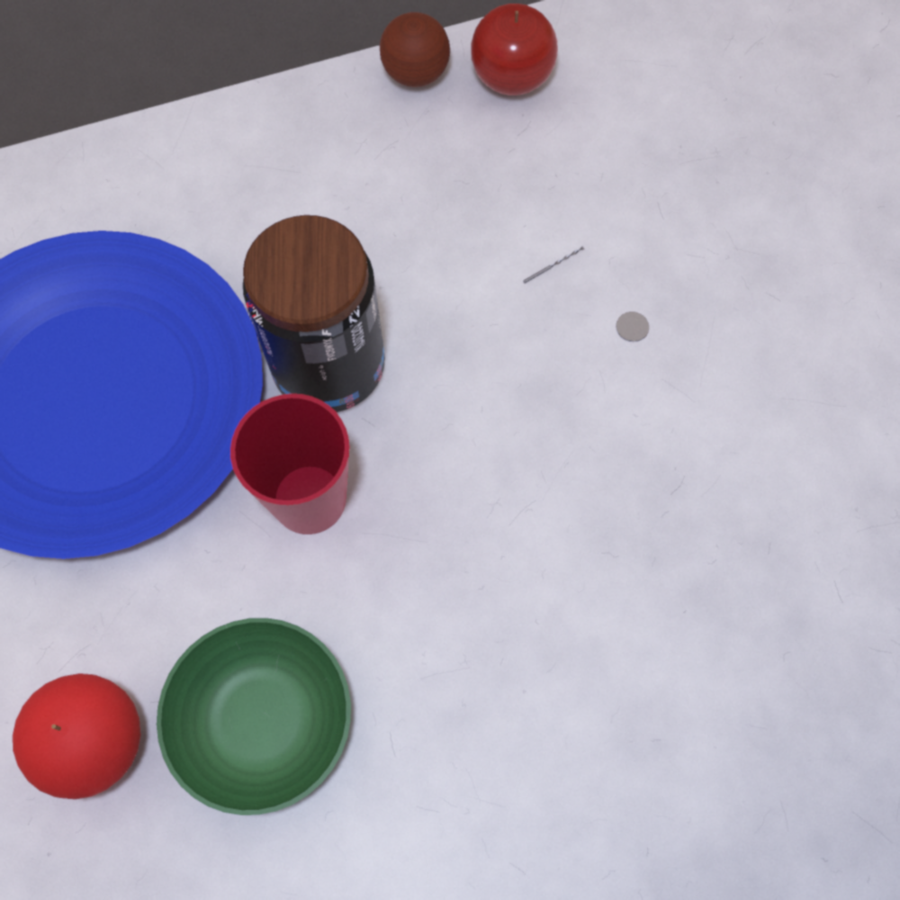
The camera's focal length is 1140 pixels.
depth reading for the coin @ (632,327) - 84.9 cm
depth reading for the plate @ (115,390) - 83.0 cm
depth reading for the jar @ (315,310) - 69.7 cm
depth reading for point (409,244) - 87.7 cm
